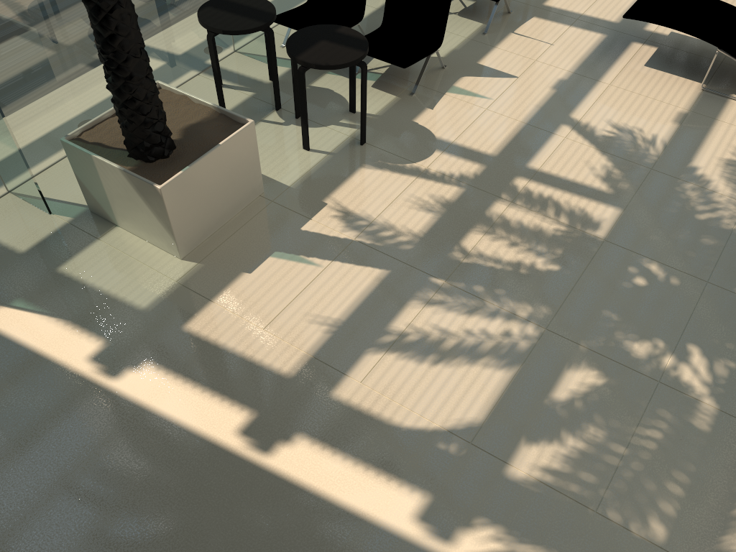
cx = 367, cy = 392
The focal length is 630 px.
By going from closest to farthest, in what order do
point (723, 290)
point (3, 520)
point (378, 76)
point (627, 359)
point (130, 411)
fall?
point (3, 520), point (130, 411), point (627, 359), point (723, 290), point (378, 76)

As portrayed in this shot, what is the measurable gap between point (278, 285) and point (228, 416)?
3.86ft

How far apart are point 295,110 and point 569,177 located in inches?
101

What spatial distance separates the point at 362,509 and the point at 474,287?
1971mm

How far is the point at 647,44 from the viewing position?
22.5ft

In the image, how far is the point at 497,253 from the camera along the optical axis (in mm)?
4882

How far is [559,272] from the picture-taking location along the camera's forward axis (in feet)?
15.7

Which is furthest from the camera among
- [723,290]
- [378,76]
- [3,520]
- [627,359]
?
[378,76]

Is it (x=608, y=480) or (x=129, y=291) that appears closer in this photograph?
(x=608, y=480)

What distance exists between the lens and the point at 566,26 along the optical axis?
706 cm

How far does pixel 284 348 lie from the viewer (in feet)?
14.1

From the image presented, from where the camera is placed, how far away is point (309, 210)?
5133 millimetres

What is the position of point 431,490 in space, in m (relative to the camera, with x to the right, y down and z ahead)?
(0.37, 0.58, 3.69)

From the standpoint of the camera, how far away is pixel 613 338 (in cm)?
440

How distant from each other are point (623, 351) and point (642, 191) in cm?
186

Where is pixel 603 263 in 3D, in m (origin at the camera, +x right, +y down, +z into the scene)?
(1.82, -1.00, 4.84)

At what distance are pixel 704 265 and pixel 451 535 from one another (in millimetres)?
3082

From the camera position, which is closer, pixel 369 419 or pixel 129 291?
pixel 369 419

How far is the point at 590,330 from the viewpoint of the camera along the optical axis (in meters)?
4.44

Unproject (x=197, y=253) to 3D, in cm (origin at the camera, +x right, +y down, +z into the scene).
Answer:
(-131, -107, 481)

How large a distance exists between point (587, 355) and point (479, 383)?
2.67ft

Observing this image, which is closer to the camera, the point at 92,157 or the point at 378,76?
the point at 92,157

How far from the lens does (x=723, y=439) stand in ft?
12.9
